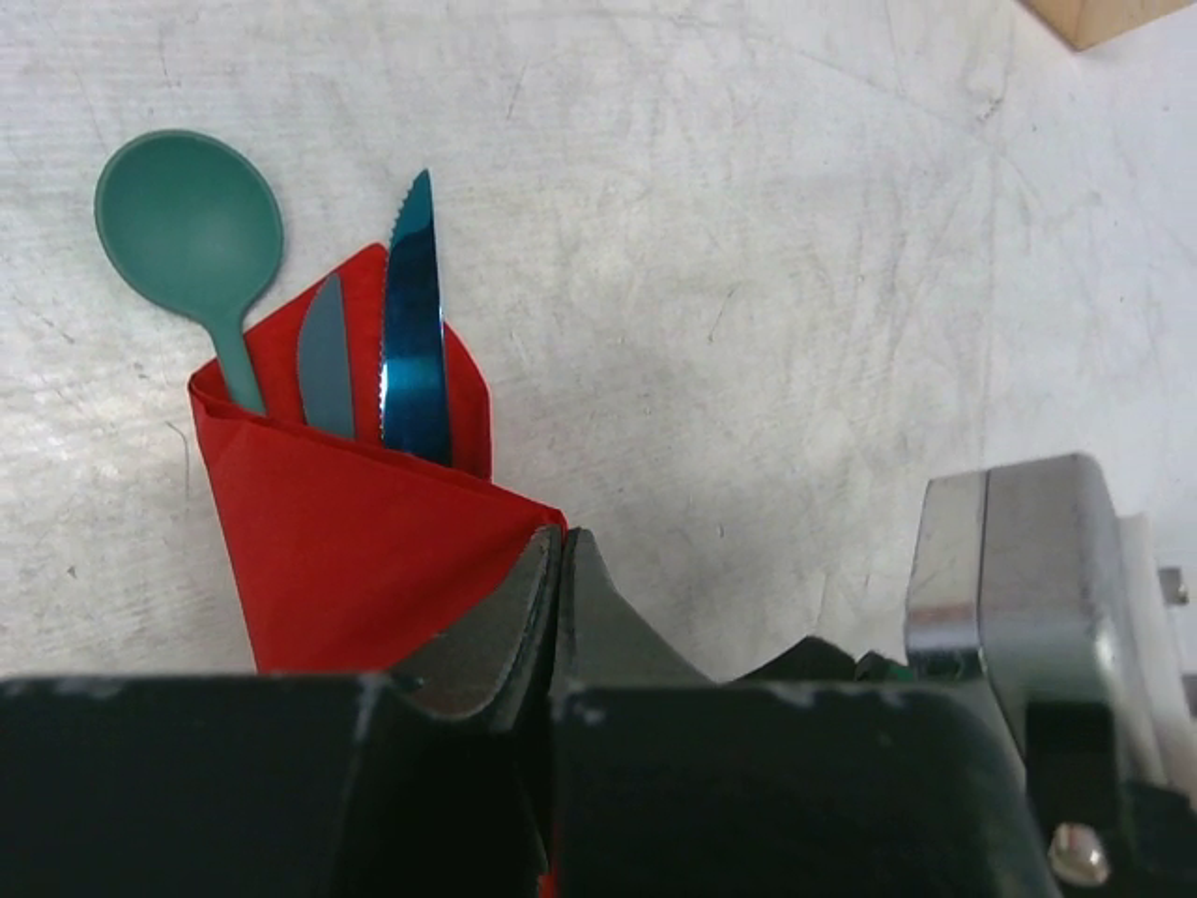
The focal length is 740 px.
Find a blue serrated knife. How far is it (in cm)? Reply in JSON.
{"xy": [414, 393], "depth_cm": 21.1}
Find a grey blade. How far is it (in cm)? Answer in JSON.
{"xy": [326, 391], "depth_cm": 20.1}
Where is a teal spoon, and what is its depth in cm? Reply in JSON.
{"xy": [189, 223], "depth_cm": 18.8}
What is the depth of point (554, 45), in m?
0.235
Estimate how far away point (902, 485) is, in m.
0.300
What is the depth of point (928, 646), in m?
0.090
